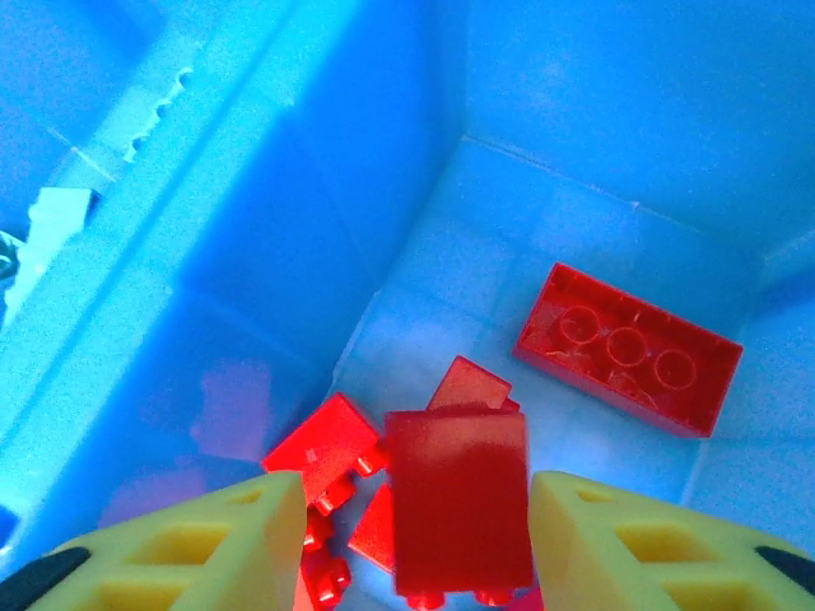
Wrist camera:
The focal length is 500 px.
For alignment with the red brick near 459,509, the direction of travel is right.
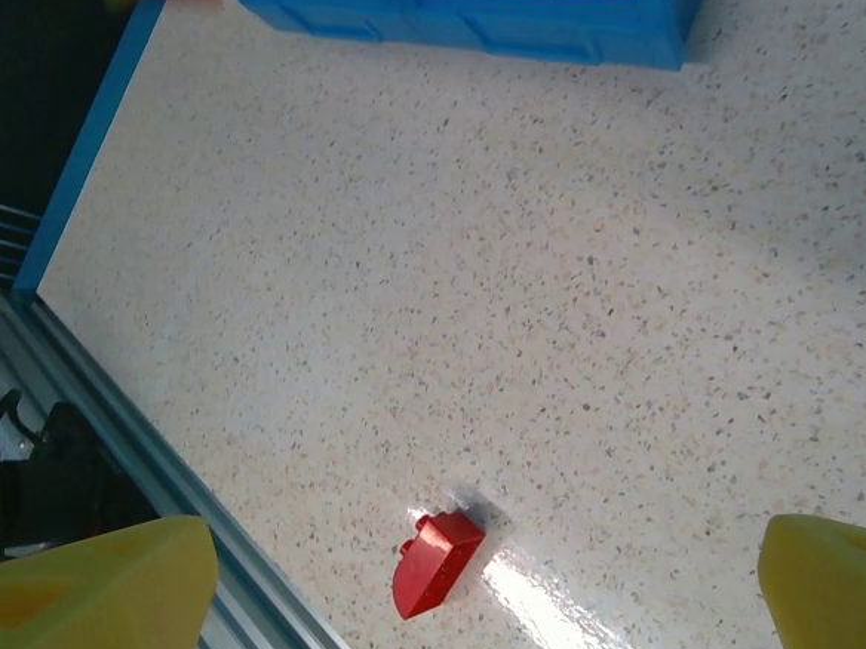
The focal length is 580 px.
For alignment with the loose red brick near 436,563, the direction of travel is left.
